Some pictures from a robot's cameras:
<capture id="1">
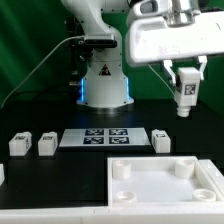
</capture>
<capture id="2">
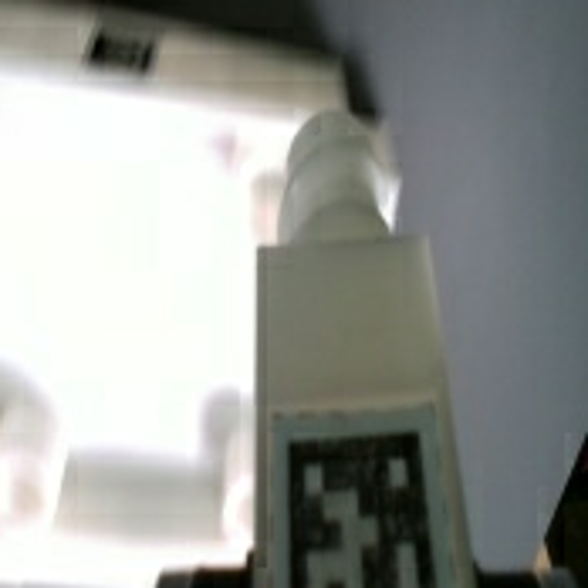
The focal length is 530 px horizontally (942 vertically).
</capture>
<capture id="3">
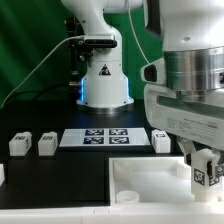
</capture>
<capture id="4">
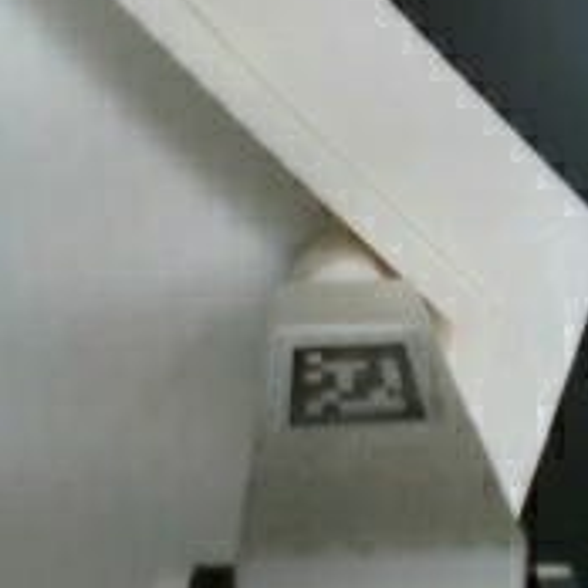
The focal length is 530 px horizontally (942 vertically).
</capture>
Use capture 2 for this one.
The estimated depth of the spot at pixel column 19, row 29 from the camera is 7.8 inches.
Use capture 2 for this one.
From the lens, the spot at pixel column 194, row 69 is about 7.9 inches away.
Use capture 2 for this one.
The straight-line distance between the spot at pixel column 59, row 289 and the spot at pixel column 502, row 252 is 8.3 inches.
